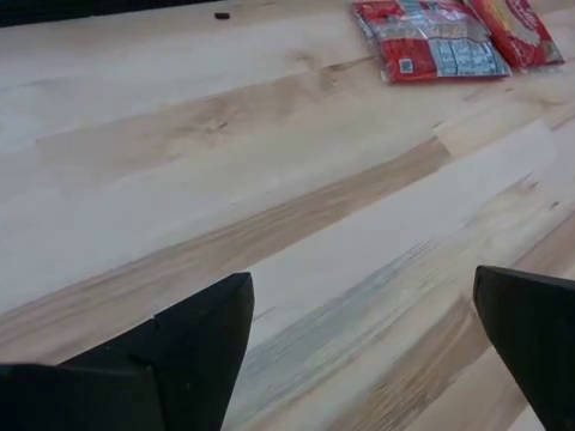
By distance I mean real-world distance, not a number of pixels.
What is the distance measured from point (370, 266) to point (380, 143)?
4.40 inches

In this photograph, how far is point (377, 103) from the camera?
338 millimetres

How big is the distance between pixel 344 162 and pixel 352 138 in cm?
2.7

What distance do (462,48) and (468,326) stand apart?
0.28 metres

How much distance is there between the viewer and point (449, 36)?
379 millimetres

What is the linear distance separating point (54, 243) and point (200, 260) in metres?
0.08

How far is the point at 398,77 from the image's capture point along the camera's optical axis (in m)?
0.35

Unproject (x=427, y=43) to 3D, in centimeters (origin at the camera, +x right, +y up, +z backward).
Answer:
(13.6, 16.8, -36.6)

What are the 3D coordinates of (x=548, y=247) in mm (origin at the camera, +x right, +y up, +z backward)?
(227, -28, -314)

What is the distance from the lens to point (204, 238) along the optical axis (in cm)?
24.2

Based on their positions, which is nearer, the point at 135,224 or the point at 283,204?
the point at 135,224

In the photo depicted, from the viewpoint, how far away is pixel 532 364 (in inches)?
2.99

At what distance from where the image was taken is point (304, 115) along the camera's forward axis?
310mm

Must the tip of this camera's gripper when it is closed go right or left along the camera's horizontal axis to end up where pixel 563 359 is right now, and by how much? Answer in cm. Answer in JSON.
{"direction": "right", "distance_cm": 2.9}

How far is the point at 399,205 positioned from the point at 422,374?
122 millimetres

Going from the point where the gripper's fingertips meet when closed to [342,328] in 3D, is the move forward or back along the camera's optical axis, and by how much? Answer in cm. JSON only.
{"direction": "forward", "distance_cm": 12.9}

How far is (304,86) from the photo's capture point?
324mm

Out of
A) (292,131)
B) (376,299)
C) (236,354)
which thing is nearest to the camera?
(236,354)

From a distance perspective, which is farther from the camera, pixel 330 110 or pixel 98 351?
pixel 330 110

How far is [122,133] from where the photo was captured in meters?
0.26

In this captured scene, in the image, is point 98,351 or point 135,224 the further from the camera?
point 135,224

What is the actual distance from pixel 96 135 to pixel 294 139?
0.13 m

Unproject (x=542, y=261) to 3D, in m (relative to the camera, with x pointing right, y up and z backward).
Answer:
(0.215, -0.039, -0.306)

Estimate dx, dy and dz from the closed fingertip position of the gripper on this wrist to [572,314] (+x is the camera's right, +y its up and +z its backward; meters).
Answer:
(0.030, 0.002, 0.043)

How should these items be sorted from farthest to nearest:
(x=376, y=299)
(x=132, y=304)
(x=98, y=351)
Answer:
(x=376, y=299)
(x=132, y=304)
(x=98, y=351)

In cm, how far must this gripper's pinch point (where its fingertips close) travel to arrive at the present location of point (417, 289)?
17.3

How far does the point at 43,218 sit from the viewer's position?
8.85 inches
